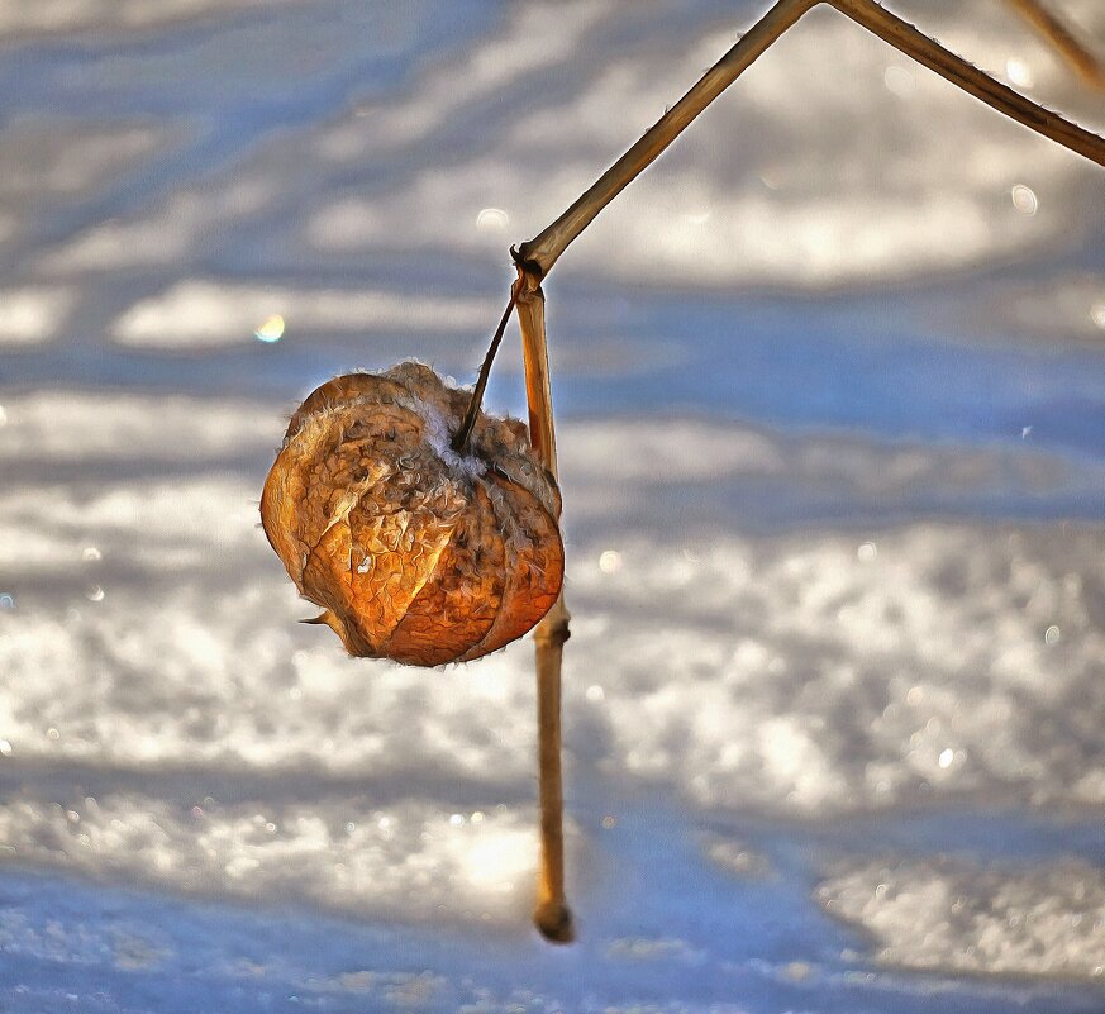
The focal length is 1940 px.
### Please tell me the depth of the dried physalis husk as seen from the camera. In centimetres, please. Leave out the unit.
24.0

### Does the width of the dried physalis husk exceed 8 cm?
no

### How long does the short stem stub measure from end to end in centimetres? Leave out the unit.
2.3

### So how far away from us is the short stem stub in this picture in centimetres? Leave out the unit.
24.3

### Tell me how far into the scene the thin twig at x=546, y=632 sits, measured from the camera. In centimetres, please. Leave out the unit.
28.1

### Can you estimate how long the thin twig at x=546, y=632 is in centimetres? Leave out the unit.
9.9

